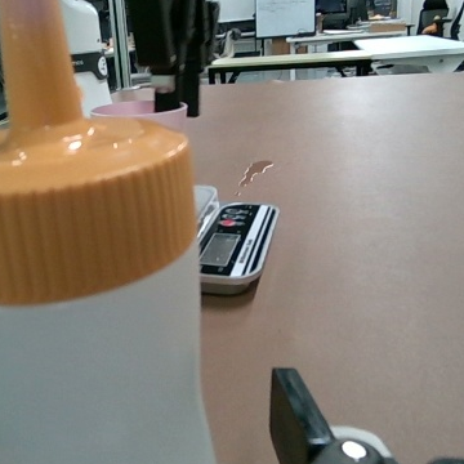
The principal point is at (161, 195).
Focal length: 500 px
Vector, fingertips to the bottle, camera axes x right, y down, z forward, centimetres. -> (-0.4, -5.6, -9.3)
